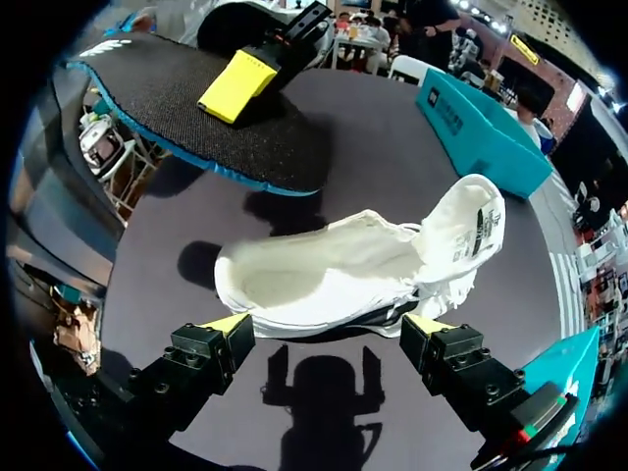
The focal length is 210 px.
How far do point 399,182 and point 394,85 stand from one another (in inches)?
22.04

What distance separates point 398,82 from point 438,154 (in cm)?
49.6

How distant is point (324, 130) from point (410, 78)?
1.423 m

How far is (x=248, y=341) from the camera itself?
0.097 m

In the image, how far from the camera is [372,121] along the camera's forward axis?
418 millimetres

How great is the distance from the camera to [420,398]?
18.1 centimetres

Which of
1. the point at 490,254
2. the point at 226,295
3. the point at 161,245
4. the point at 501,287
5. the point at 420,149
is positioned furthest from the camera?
the point at 420,149

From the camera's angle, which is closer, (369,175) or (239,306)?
(239,306)

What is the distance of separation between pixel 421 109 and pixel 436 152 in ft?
0.766

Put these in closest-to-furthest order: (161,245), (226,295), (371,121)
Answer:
(226,295), (161,245), (371,121)

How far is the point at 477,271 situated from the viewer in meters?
0.267

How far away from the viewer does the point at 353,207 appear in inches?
11.53

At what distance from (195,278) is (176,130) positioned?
0.220m

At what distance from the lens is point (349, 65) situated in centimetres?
191.4

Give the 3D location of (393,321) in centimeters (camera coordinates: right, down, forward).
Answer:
(6.4, 7.8, 18.3)

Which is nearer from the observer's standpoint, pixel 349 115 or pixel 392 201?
pixel 392 201

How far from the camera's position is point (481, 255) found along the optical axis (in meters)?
0.094

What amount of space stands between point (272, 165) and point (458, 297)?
216 mm

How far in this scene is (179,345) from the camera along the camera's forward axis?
58 millimetres

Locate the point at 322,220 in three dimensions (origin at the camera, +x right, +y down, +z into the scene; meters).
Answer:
(-0.008, -0.028, 0.278)

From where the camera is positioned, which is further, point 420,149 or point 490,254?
point 420,149

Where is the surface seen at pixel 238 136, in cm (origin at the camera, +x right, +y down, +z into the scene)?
(-4.0, -4.6, 7.7)

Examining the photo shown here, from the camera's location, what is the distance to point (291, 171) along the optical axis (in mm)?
95
